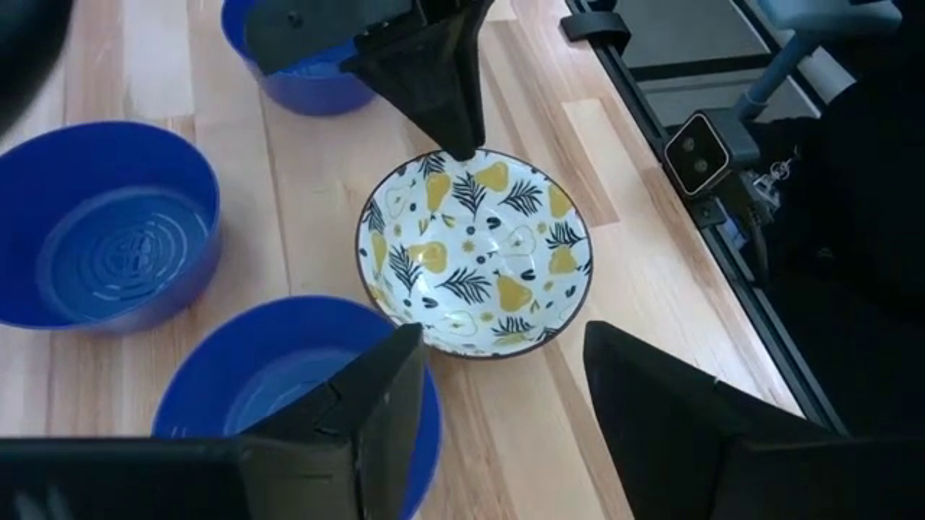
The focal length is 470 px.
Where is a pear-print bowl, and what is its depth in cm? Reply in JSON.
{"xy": [473, 240], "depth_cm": 27.7}
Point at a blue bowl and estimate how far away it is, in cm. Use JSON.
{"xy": [110, 243], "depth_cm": 27.0}
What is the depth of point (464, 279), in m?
0.272
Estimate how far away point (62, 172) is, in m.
0.258
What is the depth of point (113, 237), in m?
0.272
